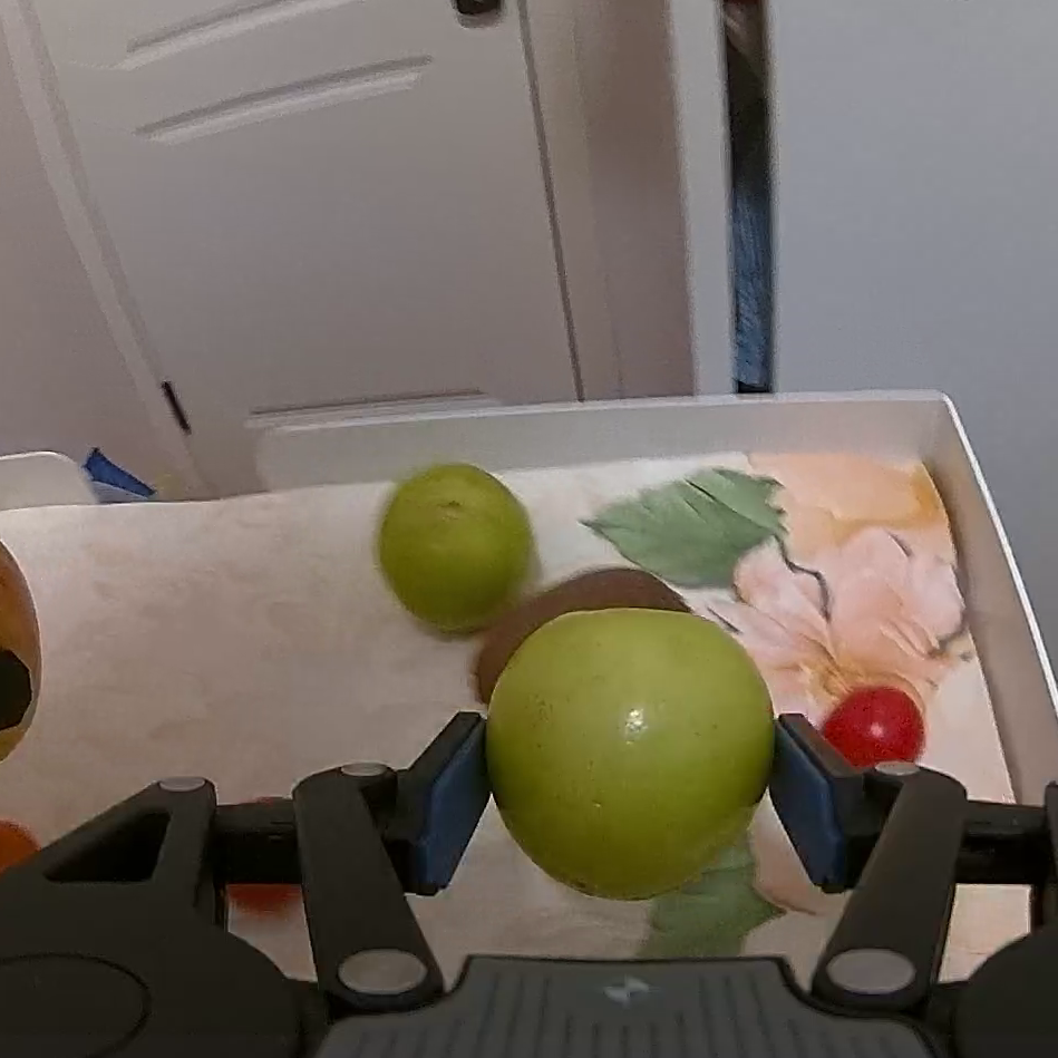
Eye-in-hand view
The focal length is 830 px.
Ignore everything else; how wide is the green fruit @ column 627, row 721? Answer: It measures about 4.4 centimetres.
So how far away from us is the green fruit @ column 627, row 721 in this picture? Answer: Roughly 11.7 centimetres from the viewpoint.
